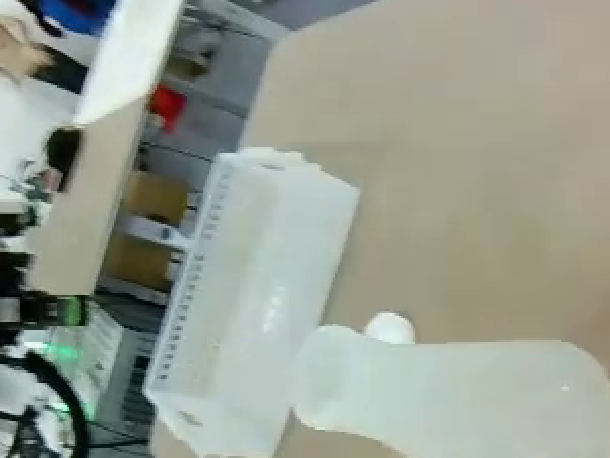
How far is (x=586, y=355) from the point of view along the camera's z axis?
389mm

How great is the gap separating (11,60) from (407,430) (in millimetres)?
3311

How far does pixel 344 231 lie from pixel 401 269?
10.1 centimetres

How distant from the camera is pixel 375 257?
62.5cm

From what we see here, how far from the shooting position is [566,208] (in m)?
0.454

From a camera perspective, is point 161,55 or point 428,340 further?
point 161,55

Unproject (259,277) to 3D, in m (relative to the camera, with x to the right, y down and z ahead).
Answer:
(-0.039, 0.042, 0.632)

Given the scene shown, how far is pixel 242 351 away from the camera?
2.552ft

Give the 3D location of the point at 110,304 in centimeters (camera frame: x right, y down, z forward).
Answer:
(-48.4, 18.4, 178.8)

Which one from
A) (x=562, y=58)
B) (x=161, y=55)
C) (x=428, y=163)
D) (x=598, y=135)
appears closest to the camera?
(x=598, y=135)

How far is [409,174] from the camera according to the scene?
61.6cm

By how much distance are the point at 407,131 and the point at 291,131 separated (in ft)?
0.793

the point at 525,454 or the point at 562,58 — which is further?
the point at 562,58

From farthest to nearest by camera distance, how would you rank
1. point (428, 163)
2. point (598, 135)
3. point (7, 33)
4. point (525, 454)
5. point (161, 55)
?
point (7, 33) > point (161, 55) > point (428, 163) > point (598, 135) > point (525, 454)

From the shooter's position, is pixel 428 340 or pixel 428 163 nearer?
pixel 428 340

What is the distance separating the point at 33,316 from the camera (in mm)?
610

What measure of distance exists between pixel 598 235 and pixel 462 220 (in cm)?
13.1

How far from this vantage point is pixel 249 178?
819 mm

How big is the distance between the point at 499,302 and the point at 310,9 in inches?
104.35

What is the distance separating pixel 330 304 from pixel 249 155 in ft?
0.564

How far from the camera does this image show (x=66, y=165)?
2.086 m

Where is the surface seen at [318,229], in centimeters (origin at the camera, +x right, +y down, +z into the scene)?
(1.2, 0.0, 65.7)

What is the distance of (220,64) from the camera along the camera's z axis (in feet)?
11.573
